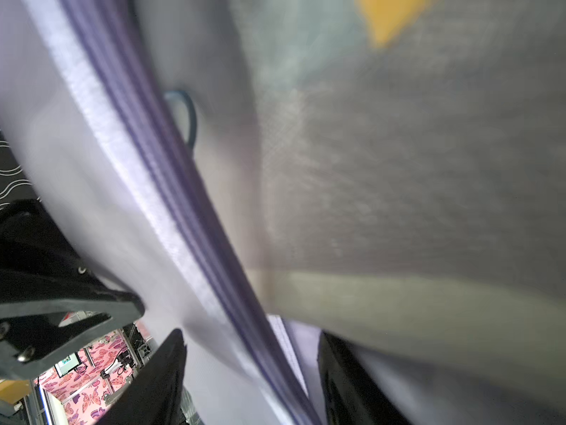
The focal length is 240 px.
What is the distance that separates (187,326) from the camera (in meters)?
0.115

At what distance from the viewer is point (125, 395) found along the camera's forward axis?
2.36 inches

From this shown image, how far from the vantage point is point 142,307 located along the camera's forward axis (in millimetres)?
139

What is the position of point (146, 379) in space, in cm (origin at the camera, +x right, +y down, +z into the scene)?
(-4.0, 4.6, 6.6)

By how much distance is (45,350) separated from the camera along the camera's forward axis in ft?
0.387

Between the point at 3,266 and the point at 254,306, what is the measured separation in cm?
14.7

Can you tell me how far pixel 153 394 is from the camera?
0.065 m

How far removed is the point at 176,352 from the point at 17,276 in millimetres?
104

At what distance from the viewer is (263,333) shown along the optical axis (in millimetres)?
78

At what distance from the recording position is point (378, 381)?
7.9 cm

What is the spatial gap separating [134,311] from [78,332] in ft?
0.105

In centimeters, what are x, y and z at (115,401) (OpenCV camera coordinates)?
(-4.4, 4.6, 5.8)

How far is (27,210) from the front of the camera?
0.124m

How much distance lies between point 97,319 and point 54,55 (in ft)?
0.466

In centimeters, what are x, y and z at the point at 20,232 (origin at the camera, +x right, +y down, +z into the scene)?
(-14.8, 1.0, 11.7)

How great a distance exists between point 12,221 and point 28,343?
0.064 meters

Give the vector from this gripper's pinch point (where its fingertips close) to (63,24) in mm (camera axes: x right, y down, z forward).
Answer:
(-34, -86, -52)

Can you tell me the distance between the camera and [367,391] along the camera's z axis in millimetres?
66
